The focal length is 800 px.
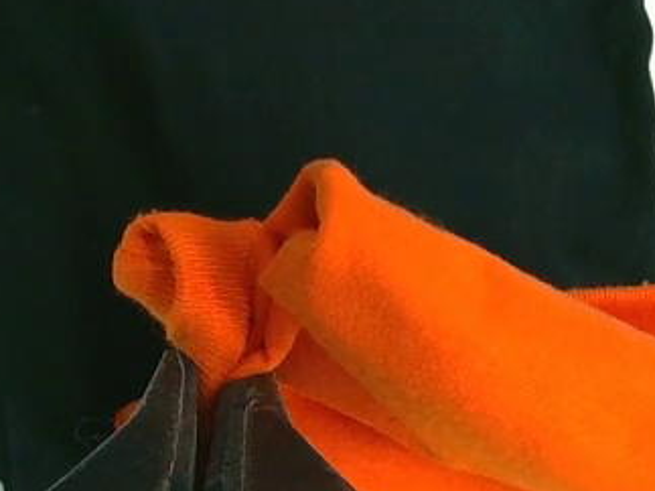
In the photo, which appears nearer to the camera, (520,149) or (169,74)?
(169,74)

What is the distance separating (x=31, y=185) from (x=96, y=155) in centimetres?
2.1

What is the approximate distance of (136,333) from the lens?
0.23 m

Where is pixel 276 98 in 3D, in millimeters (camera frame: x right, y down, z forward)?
(-17, -48, 264)

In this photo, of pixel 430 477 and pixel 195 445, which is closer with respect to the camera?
pixel 195 445

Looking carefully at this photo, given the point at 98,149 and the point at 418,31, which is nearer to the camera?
the point at 98,149

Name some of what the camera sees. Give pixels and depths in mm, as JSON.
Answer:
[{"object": "black t-shirt", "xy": [301, 41], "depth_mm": 269}]

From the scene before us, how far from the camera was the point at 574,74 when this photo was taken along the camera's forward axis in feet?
1.12

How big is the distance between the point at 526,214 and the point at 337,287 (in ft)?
0.68

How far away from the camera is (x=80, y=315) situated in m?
0.23

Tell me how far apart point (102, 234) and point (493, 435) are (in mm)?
134

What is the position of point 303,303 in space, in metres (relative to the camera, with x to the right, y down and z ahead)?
(-0.004, 0.010, 0.137)

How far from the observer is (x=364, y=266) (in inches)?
5.40

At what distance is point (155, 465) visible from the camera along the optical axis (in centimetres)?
8.8

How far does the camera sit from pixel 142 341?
23.5cm

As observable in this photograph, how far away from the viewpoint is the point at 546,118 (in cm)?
33.3

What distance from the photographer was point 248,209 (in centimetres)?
25.9

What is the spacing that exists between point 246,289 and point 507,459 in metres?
0.06
